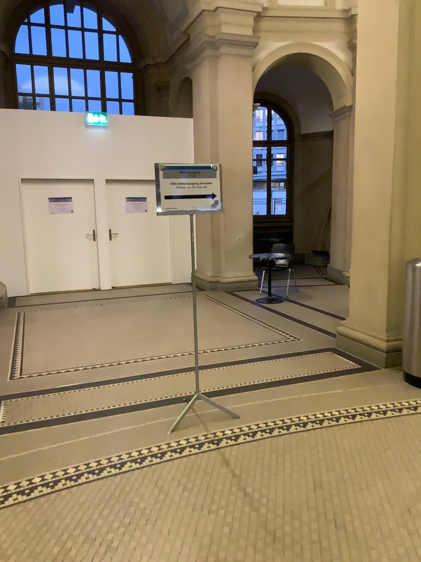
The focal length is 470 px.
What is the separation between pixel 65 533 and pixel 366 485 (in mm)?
1498

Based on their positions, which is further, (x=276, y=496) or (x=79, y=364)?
(x=79, y=364)

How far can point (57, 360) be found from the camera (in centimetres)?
449

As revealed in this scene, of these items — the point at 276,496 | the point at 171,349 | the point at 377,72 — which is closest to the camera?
the point at 276,496

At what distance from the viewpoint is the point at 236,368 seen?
13.7 ft

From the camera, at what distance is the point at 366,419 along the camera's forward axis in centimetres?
316

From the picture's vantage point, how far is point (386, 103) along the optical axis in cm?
401

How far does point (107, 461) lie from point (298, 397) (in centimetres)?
153

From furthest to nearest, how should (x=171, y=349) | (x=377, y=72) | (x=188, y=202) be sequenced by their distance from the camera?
(x=171, y=349), (x=377, y=72), (x=188, y=202)

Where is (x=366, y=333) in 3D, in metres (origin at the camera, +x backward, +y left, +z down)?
(-4.42, -1.49, 0.56)

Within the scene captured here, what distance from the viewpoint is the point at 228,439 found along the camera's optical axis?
9.62 ft

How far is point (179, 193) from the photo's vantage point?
306 cm

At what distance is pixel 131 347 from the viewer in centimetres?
488

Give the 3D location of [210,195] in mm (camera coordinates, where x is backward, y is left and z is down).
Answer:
(-3125, -6, -532)

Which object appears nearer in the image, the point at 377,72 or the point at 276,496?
the point at 276,496

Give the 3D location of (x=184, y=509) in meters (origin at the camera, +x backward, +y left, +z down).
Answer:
(-2.26, 0.12, 1.14)

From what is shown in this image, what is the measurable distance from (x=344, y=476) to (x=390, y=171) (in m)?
2.65

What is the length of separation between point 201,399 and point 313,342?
1.76 m

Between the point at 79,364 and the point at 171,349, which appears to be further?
the point at 171,349

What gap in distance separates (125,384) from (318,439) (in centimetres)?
170

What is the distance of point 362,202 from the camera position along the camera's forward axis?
4.34m

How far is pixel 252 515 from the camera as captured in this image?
2203 millimetres

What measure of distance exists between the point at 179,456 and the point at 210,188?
66.7 inches
